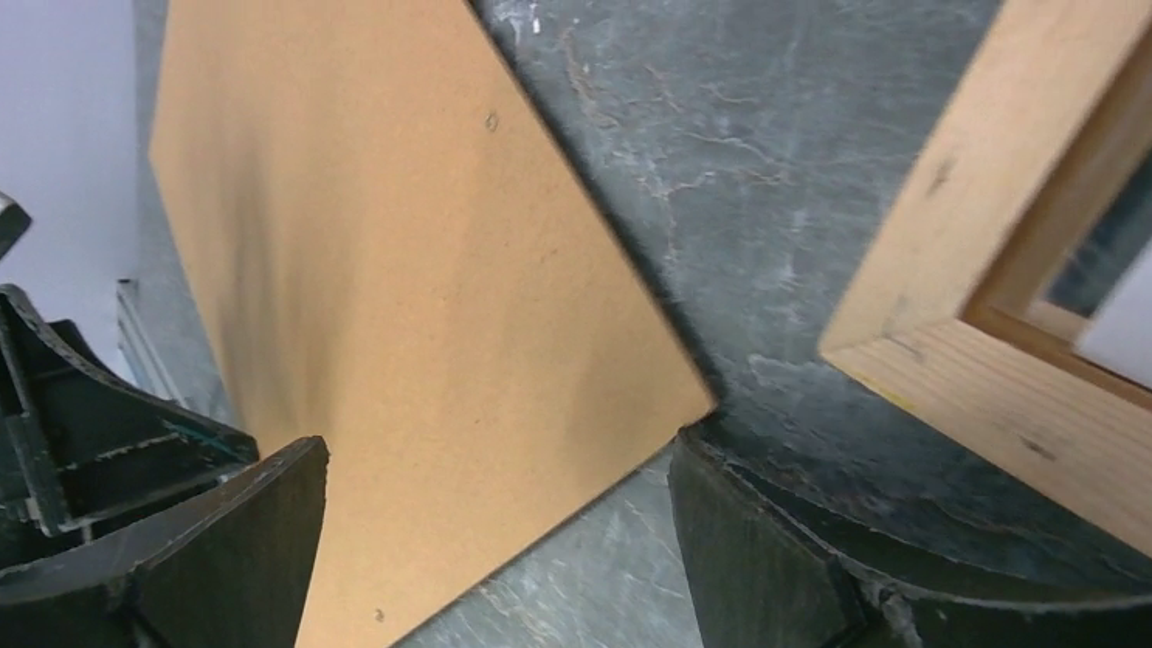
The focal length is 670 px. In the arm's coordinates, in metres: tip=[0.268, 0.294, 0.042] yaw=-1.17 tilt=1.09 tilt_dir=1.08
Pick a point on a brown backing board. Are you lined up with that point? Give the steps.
Brown backing board: at (441, 332)
Spot straight below the gripper: (602, 429)
Gap right in the picture ≈ -0.072 m
Gap up in the picture ≈ 0.021 m
Picture right, in the arm's axes = (cos(yaw), sin(yaw)) = (cos(-1.17), sin(-1.17)) = (0.390, -0.921)
Picture up, in the arm's axes = (-sin(yaw), cos(yaw)) = (0.921, 0.390)
Move = gap right × picture right + gap up × picture up = -0.072 × (0.390, -0.921) + 0.021 × (0.921, 0.390) = (-0.009, 0.075) m
Goal = tip + move = (0.268, 0.294) + (-0.009, 0.075) = (0.259, 0.369) m
Distance to move = √((-0.009)² + 0.075²) = 0.076 m
Lined up (within 0.02 m)? 0.076 ≥ 0.02, so no
